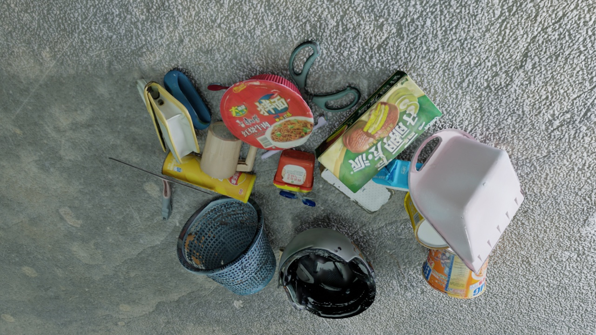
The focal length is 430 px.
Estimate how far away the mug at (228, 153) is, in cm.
97.1
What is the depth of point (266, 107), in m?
0.844
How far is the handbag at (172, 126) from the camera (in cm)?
91.8
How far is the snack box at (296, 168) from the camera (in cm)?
97.2
